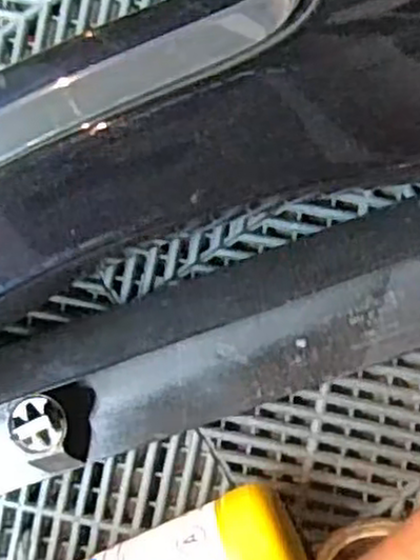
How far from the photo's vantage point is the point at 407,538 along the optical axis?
30.5 cm

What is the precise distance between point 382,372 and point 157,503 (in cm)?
17.1

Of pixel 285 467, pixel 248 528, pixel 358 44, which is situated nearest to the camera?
pixel 358 44

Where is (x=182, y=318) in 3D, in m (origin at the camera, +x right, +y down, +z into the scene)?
(-0.017, 0.023, 0.473)

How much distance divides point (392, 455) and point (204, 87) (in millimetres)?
277

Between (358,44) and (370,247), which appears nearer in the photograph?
(358,44)

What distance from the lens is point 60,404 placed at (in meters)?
0.472

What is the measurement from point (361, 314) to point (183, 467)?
15.4cm

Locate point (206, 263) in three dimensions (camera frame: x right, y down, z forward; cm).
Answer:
(-0.2, -1.1, 50.3)

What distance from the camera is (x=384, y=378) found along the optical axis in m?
0.502

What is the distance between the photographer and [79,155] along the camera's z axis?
0.364 metres

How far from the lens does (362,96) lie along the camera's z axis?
0.364 meters

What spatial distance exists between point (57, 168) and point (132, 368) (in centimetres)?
17.8

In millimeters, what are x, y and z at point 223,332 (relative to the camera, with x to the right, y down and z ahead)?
(9, 33, 496)

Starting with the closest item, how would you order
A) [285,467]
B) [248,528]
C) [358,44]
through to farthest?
[358,44], [248,528], [285,467]

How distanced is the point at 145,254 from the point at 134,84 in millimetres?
151

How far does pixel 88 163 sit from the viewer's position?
36.5 centimetres

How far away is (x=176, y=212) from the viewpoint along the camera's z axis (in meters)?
0.372

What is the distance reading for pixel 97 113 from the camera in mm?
380

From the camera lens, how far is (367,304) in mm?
487

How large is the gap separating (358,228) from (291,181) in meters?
0.113

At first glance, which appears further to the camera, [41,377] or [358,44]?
[41,377]
